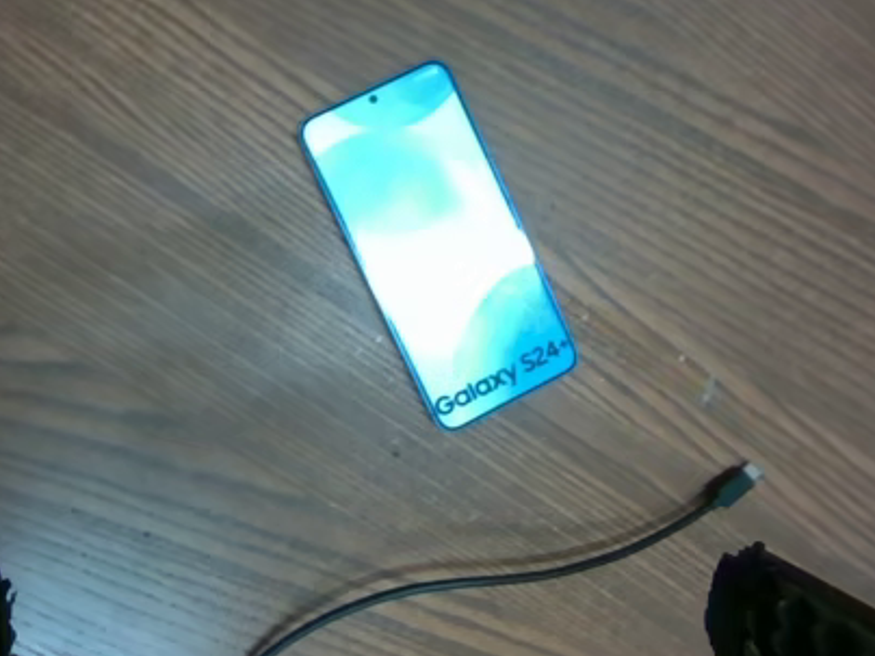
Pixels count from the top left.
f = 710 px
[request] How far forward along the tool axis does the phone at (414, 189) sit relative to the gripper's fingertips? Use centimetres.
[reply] 24.4
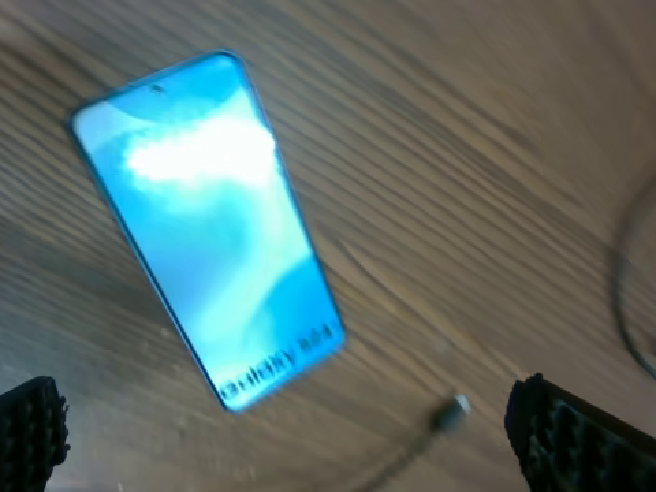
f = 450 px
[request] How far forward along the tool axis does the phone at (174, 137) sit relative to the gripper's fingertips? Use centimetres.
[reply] 11.3
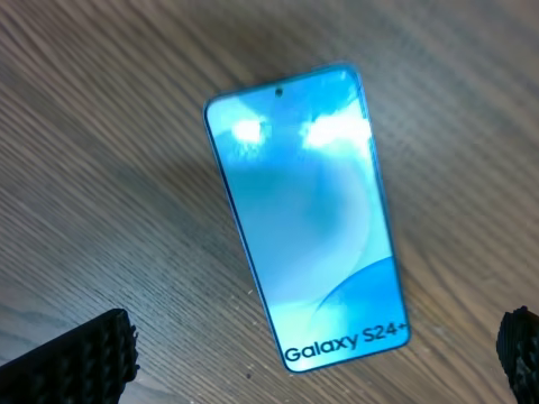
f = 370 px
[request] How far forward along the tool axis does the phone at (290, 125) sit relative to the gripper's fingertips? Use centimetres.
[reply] 10.0
